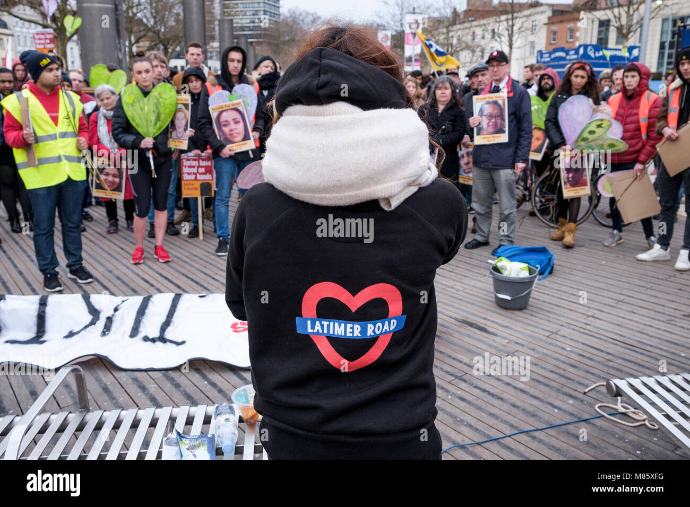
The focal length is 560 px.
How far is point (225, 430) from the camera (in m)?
2.658
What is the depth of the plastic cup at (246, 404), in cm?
294.7
